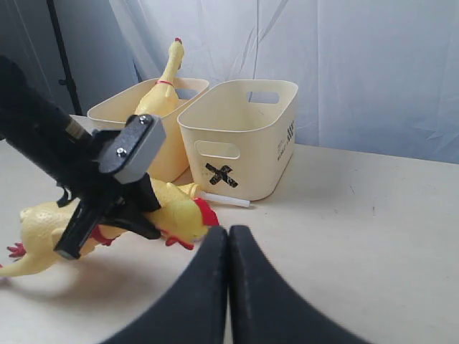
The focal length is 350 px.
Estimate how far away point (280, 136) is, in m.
0.612
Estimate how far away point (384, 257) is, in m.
0.479
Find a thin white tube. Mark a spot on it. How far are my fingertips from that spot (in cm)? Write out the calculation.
Where the fingertips would meet: at (227, 250), depth: about 12.0 cm
Thin white tube: at (226, 201), depth: about 61.9 cm
Forward = object depth - fingertip depth = 61.9 - 12.0 = 49.9 cm
Right of the fingertips: about -0.4 cm
Down from the fingertips: about 4.7 cm
Straight-line distance = sqrt(forward^2 + right^2 + down^2) = sqrt(49.9^2 + (-0.4)^2 + 4.7^2) = 50.1 cm
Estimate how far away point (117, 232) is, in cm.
41.0
